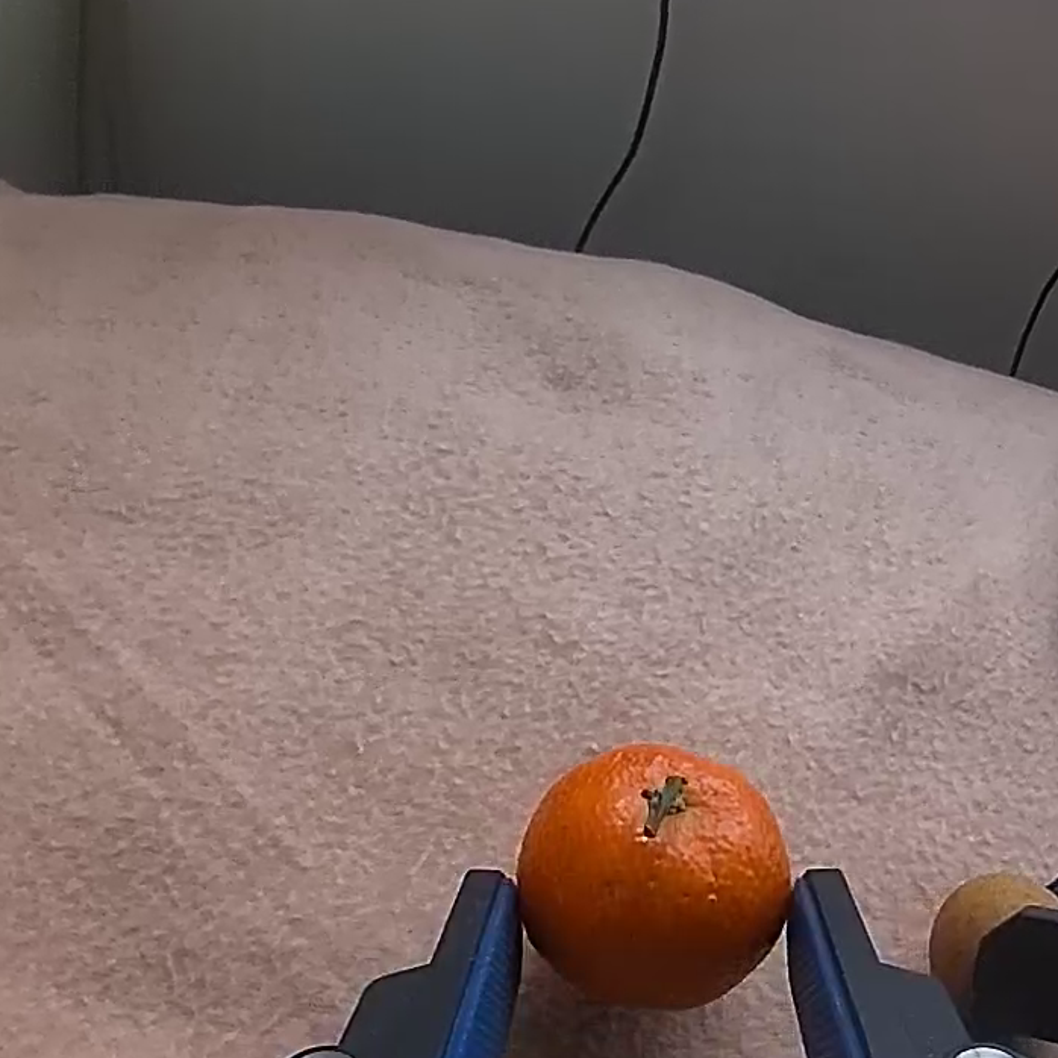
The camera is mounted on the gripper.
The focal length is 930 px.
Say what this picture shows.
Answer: A gripper with two dark jaws is around an orange citrus fruit on a fuzzy, pale pinkish surface.
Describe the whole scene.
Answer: An orange citrus fruit with a green stem sits between the blue-lined jaws of a gripper, over a soft, pinkish fabric surface. A rounded tan object is partly hidden behind the gripper on the right. Behind the fabric is a plain grey background with thin black cords hanging down.
Across, is the mandarin located at (655, 873) bigger than 7.5 cm? Answer yes or no.
Answer: no
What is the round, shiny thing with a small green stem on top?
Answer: It is an orange citrus fruit, like a mandarin.
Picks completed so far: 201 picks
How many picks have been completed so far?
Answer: 201 picks
